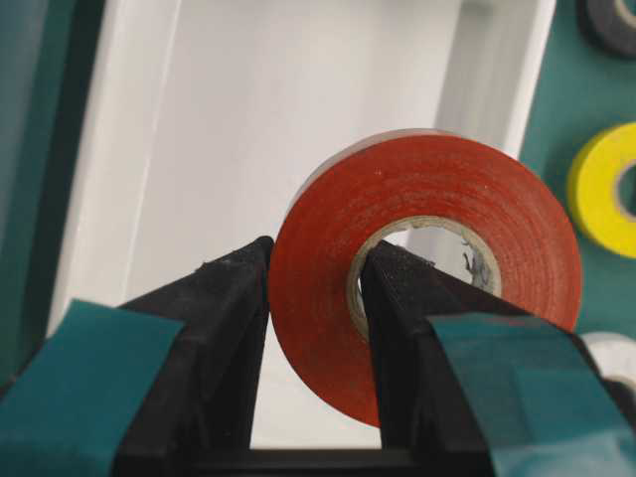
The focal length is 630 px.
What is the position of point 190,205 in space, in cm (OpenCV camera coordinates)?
(-7.1, -1.7, 37.6)

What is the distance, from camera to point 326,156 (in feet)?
1.210

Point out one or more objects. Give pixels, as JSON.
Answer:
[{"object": "red tape", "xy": [437, 199]}]

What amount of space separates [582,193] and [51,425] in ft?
1.060

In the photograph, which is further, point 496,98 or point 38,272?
point 38,272

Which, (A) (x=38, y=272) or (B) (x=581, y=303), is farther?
(A) (x=38, y=272)

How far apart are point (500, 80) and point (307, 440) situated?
23.7cm

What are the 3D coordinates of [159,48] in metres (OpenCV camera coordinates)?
(-0.087, -0.106, 0.363)

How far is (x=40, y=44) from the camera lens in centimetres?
37.0

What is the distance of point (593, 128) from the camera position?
0.359 metres

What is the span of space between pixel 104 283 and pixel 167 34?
0.274 meters

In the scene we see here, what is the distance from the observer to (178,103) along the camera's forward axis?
14.62 inches

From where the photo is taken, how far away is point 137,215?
14.89 inches

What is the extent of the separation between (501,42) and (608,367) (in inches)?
11.47

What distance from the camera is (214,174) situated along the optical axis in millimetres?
374

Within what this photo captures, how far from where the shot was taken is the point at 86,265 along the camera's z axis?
35.4 centimetres

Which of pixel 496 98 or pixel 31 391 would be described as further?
pixel 496 98

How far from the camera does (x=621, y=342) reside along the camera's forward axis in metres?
0.094
